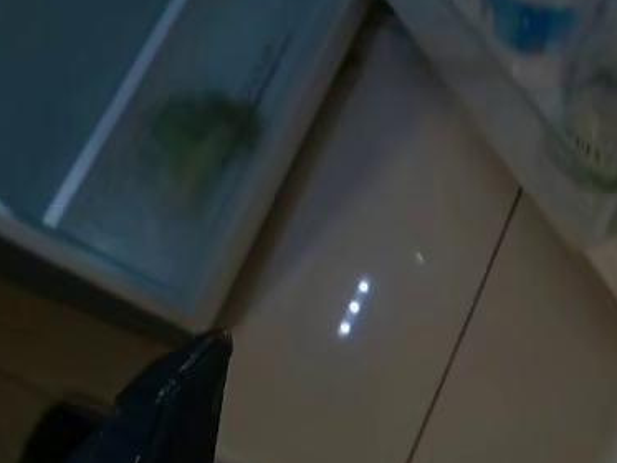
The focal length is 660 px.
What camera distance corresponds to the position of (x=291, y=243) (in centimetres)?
72.8

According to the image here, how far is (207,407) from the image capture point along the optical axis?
9.7 centimetres

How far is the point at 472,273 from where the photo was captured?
0.684 metres

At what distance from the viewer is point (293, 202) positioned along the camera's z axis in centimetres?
73.2

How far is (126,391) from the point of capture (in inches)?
3.51

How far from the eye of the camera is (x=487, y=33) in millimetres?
376

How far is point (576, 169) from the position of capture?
384mm

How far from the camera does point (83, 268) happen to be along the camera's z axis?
468 millimetres

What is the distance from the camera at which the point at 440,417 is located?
2.265 feet
